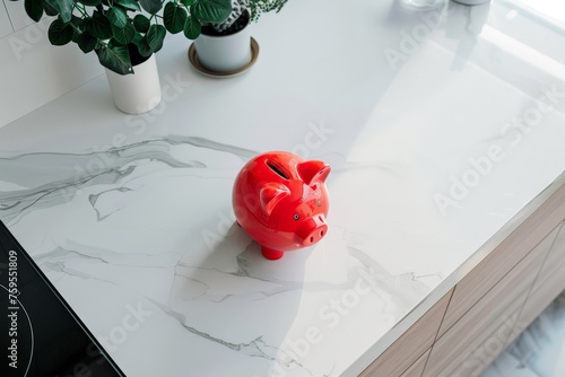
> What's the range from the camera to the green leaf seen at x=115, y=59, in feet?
Approximately 5.7ft.
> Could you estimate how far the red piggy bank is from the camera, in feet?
It's 5.2ft away.
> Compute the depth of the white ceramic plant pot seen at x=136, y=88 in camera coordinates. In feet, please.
The depth is 6.1ft.
